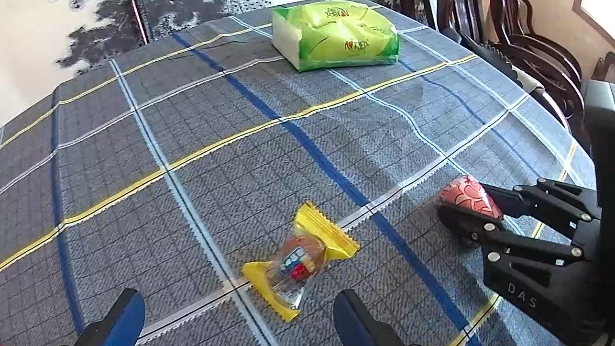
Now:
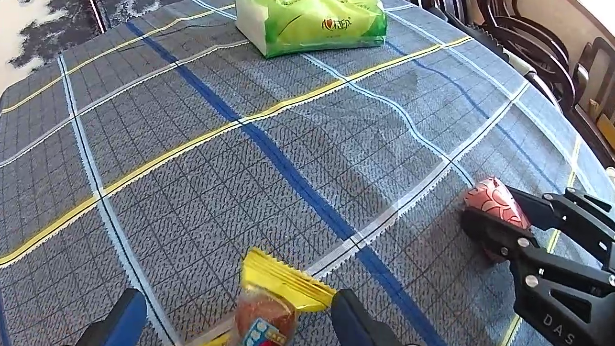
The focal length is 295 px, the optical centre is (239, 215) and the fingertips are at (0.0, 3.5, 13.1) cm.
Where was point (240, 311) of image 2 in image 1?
[286, 243]
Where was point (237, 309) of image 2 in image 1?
[281, 249]
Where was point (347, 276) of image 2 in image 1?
[363, 232]
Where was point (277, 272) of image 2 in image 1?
[312, 220]
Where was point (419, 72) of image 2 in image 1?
[425, 85]
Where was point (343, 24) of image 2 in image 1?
[361, 45]
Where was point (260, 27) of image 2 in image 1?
[294, 46]
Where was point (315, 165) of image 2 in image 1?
[339, 154]
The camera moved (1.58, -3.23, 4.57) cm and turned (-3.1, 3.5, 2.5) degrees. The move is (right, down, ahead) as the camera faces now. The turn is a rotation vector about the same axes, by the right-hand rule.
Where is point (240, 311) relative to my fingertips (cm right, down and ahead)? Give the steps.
Same point in image 1: (286, 243)
Lens distortion: small
With the camera's turn undone = (286, 243) rotated by (3.1, -3.5, -2.5) degrees = (268, 225)
Shift in y = 225 - 311 = -86 px
Pixels from centre = 225 - 215 = 10 px
Depth = (focal length · move down - pixels from centre · move ahead) / shift = (295 · (-3.23) - 10 · 4.57) / (-86) = (-952.85 - 45.7) / (-86) = -998.55 / (-86) = 11.6 cm
Right of the camera = (x - centre x) · depth / focal length = (240 - 239) · 11.6 / 295 = 0.0 cm
Down from the camera = (y - centre y) · depth / focal length = (311 - 215) · 11.6 / 295 = 3.8 cm
Offset = (right, down, depth) - fingertips = (0.0, 3.8, 11.6) - (0.0, 3.5, 13.1) = (0.0, 0.3, -1.5) cm
Would the fingertips close on that exact spot? yes
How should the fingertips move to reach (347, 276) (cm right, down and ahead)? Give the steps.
Same point in image 1: (363, 232)
Lens distortion: small
With the camera's turn undone = (363, 232) rotated by (3.1, -3.5, -2.5) degrees = (342, 211)
Shift in y = 211 - 276 = -65 px
Pixels from centre = 211 - 215 = -4 px
Depth = (focal length · move down - pixels from centre · move ahead) / shift = (295 · (-3.23) - (-4) · 4.57) / (-65) = (-952.85 - (-18.28)) / (-65) = -934.57 / (-65) = 14.4 cm
Right of the camera ≈ 5.6 cm
Down from the camera ≈ 3.2 cm
Offset = (right, down, depth) - fingertips = (5.6, 3.2, 14.4) - (0.0, 3.5, 13.1) = (5.6, -0.3, 1.3) cm
Would the fingertips close on that exact spot? no
